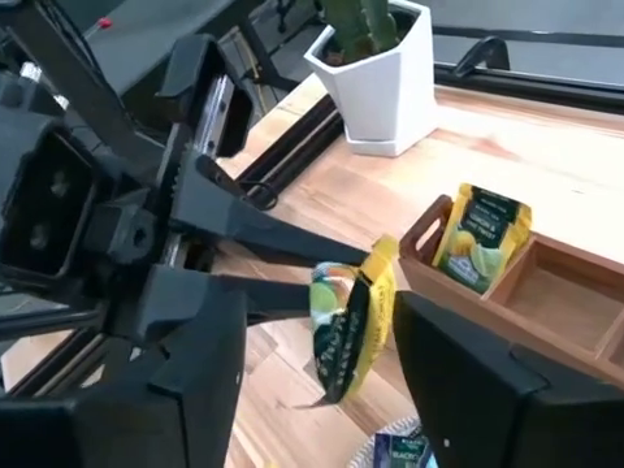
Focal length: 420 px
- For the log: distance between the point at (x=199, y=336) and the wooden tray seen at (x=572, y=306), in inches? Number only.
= 13.9
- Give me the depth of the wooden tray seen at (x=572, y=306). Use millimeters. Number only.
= 345
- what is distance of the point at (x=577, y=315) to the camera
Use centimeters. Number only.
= 34.0
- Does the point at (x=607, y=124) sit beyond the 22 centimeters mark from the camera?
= yes
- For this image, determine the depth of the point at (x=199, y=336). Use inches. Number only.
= 3.0
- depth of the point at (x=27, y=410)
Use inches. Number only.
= 1.3
